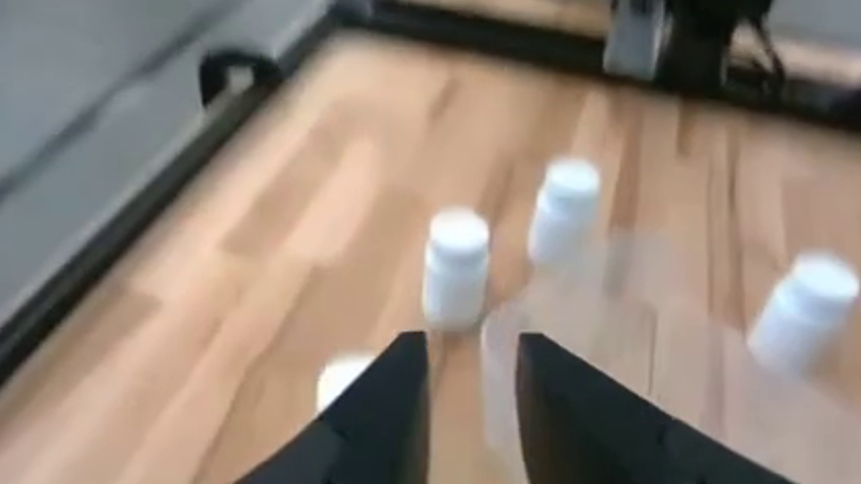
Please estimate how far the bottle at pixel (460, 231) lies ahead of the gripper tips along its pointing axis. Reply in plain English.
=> The gripper's remaining advance to be level with the bottle at pixel (460, 231) is 11.5 in.
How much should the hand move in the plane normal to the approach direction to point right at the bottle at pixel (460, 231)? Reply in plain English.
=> The in-plane displacement from the gripper axis to the bottle at pixel (460, 231) amounts to 0.7 in right and 3.0 in down.
